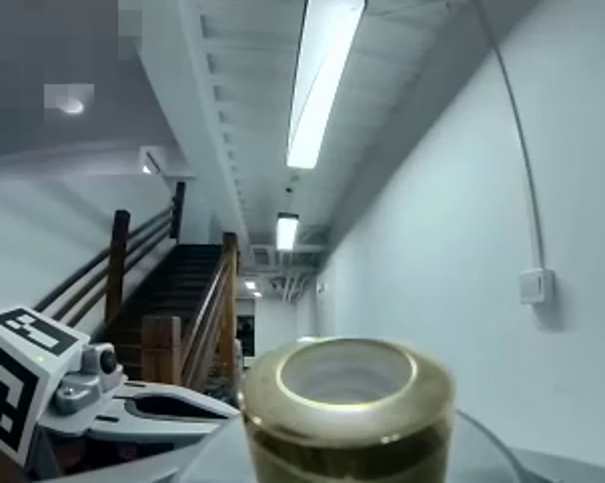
the spot at (x=241, y=221) camera range - 3.57 m.
far object the spot at (x=535, y=139) vs the spot at (x=113, y=245) - The spot at (x=113, y=245).
further back: the spot at (x=175, y=375) or the spot at (x=591, y=99) - The spot at (x=175, y=375).
the spot at (x=245, y=227) camera depth - 4.03 m.
the spot at (x=463, y=477) depth - 0.06 m.
real distance the spot at (x=175, y=375) to the spot at (x=245, y=227) - 2.81 m.
